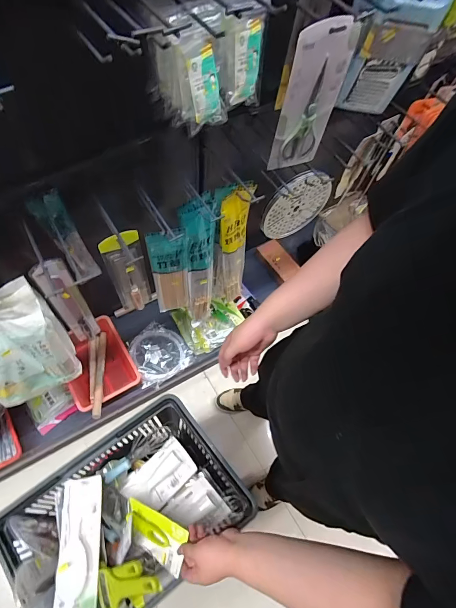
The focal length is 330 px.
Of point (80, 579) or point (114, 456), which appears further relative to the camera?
point (114, 456)

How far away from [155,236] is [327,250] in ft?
1.337

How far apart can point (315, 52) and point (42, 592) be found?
1146 millimetres

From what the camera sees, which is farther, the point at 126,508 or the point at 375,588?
the point at 126,508

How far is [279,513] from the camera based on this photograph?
1249 mm

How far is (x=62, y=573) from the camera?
1.793 ft

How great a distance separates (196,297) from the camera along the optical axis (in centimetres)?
112.2

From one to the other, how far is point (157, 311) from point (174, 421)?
735 millimetres

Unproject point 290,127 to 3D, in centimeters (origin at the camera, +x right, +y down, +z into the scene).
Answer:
(12.5, -36.7, 78.1)

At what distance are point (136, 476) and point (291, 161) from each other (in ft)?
2.749

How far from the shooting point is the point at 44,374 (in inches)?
32.67

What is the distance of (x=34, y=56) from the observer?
66.5 centimetres

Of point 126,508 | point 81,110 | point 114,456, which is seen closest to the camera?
point 126,508

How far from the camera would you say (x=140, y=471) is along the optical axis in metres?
0.704

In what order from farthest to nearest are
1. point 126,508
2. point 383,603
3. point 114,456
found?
point 114,456
point 126,508
point 383,603

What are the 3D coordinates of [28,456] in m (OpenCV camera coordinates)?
(-0.780, 0.598, 1.136)

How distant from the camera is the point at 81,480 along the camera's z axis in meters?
0.648

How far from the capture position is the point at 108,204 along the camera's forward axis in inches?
47.55

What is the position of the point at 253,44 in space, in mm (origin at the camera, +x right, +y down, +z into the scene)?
(35, -435, 639)

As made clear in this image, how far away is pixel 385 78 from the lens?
90.9 centimetres

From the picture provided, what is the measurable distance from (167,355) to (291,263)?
71.4 cm

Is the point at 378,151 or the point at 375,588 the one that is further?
the point at 378,151

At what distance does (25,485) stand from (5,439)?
38.5cm
